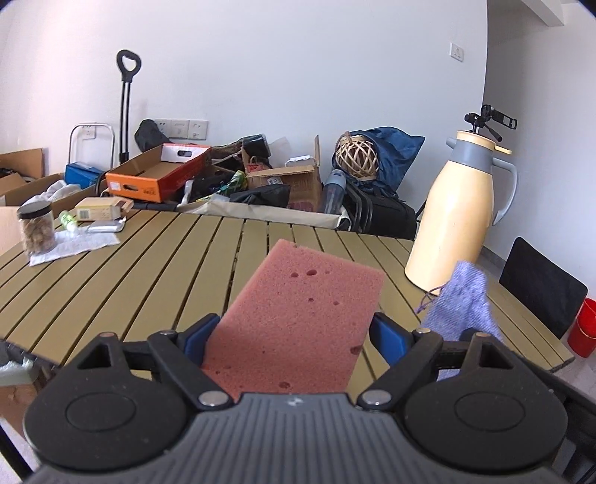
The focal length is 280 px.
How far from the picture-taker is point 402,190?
1.29 meters

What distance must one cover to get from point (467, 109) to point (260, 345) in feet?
5.28

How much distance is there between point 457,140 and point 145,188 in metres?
0.77

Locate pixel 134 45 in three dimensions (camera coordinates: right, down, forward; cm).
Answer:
(-75.7, -94.9, 87.3)

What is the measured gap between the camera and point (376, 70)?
3.478 feet

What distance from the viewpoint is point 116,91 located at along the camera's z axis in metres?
0.95

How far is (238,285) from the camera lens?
42.9 centimetres

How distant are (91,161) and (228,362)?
1.46m

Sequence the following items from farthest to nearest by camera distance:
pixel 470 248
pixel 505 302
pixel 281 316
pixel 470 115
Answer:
1. pixel 470 115
2. pixel 505 302
3. pixel 470 248
4. pixel 281 316

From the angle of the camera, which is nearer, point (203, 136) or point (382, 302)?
point (382, 302)

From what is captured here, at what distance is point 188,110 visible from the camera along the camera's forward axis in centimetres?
105.8

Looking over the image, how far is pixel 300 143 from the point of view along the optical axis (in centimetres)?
116.8

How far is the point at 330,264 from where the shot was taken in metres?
0.15

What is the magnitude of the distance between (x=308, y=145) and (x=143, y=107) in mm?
797

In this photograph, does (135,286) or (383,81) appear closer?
(135,286)

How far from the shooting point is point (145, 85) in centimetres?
97.2

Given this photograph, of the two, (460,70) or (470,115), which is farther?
(460,70)

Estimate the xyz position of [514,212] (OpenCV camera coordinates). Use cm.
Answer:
(194.9, -32.4, 190.0)

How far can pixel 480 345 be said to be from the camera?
0.08 meters

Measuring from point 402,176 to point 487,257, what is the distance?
73.82 inches

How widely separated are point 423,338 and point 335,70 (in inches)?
50.01

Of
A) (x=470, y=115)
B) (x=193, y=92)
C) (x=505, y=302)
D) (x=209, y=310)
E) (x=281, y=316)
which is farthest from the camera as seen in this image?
(x=193, y=92)

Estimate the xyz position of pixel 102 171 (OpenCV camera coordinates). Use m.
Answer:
(-0.941, -0.375, 1.071)
